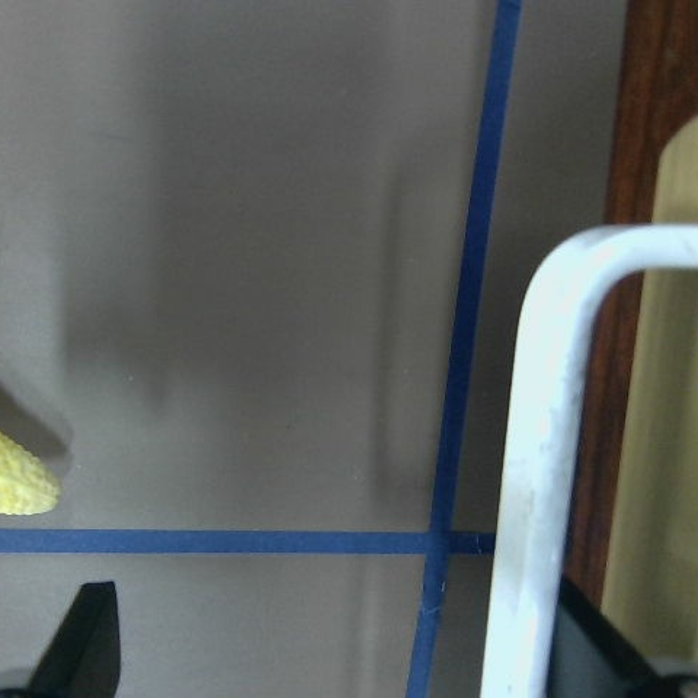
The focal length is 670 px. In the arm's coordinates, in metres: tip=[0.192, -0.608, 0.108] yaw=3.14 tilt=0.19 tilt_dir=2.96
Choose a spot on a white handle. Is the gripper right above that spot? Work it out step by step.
White handle: at (531, 438)
Going straight down, the gripper lands at: (246, 456)
Offset right in the picture ~ 0.039 m
Offset up in the picture ~ 0.041 m
Picture right, in the arm's axes = (cos(yaw), sin(yaw)) = (cos(3.14), sin(3.14)) = (-1.000, 0.002)
Picture up, in the arm's axes = (-sin(yaw), cos(yaw)) = (-0.002, -1.000)
Move = offset right * picture right + offset up * picture up = 0.039 * (-1.000, 0.002) + 0.041 * (-0.002, -1.000) = (-0.039, -0.041) m
New position = tip + move = (0.192, -0.608) + (-0.039, -0.041) = (0.153, -0.649) m
Length of the move = sqrt((-0.039)**2 + (-0.041)**2) = 0.057 m
Lined up (within 0.02 m)? 0.057 >= 0.02, so no
